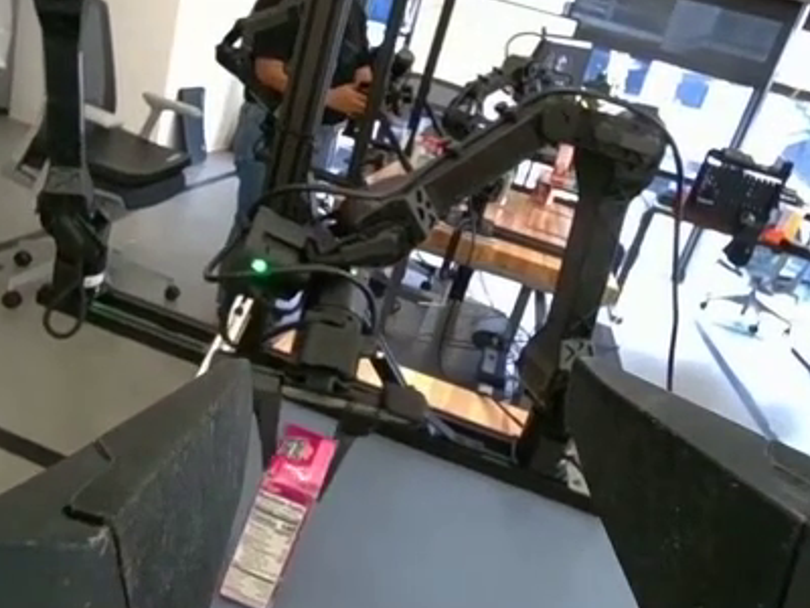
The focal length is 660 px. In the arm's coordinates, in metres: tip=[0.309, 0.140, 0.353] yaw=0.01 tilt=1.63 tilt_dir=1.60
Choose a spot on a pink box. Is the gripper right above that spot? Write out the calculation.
Pink box: pixel (294, 479)
Going straight down, the gripper lands: below the picture
Gap right in the picture ≈ -0.006 m
Gap up in the picture ≈ 0.295 m
Picture right, in the arm's axes = (cos(yaw), sin(yaw)) = (cos(0.01), sin(0.01)) = (1.000, 0.010)
Picture up, in the arm's axes = (-sin(yaw), cos(yaw)) = (-0.010, 1.000)
Move = gap right × picture right + gap up × picture up = -0.006 × (1.000, 0.010) + 0.295 × (-0.010, 1.000) = (-0.009, 0.295) m
Target = tip + move = (0.309, 0.140) + (-0.009, 0.295) = (0.300, 0.435) m
Length of the move = √((-0.009)² + 0.295²) = 0.295 m
Lined up (within 0.02 m)? 0.295 ≥ 0.02, so no
